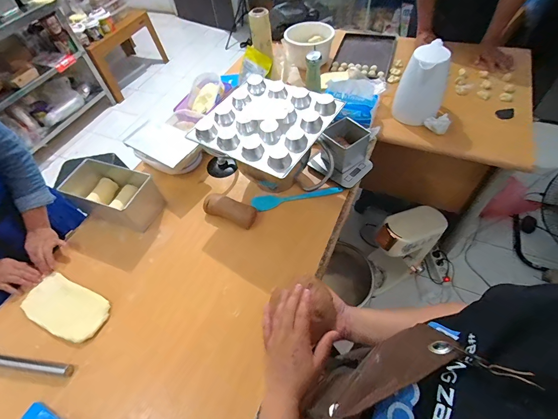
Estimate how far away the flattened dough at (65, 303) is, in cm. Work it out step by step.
Edge pixels: (31, 289), (100, 328)
Actual size ≈ 19.8 cm
Apparent size = √((100 − 31)² + (328 − 289)²) = 79 px
Focal length ≈ 290 px
Depth = focal length × actual size / apparent size = 290 × 19.8 / 79 = 72.7 cm
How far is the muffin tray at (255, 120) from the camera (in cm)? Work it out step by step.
Edge pixels: (186, 136), (343, 104)
Actual size ≈ 41.5 cm
Apparent size = √((343 − 186)² + (136 − 104)²) = 160 px
Depth = focal length × actual size / apparent size = 290 × 41.5 / 160 = 75.2 cm
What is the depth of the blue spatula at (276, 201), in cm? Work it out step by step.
Edge pixels: (250, 204), (343, 190)
Actual size ≈ 27.6 cm
Apparent size = √((343 − 250)² + (204 − 190)²) = 94 px
Depth = focal length × actual size / apparent size = 290 × 27.6 / 94 = 85.1 cm
